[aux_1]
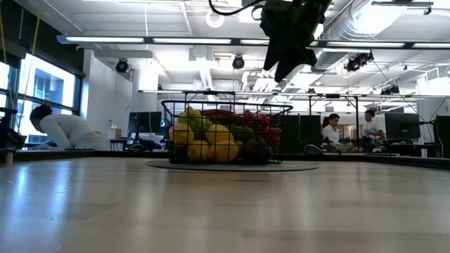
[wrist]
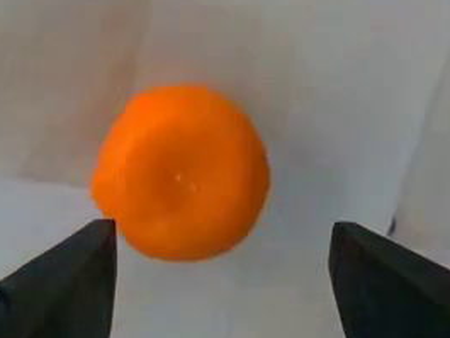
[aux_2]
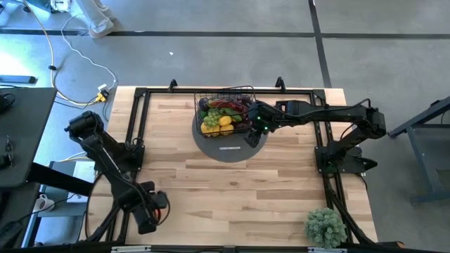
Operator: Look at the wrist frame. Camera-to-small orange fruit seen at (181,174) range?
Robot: The small orange fruit seen at (181,174) lies at roughly 13.3cm from the camera.
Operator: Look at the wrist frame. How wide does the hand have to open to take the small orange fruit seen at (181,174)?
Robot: The span of the small orange fruit seen at (181,174) from edge to edge is 4.4cm.
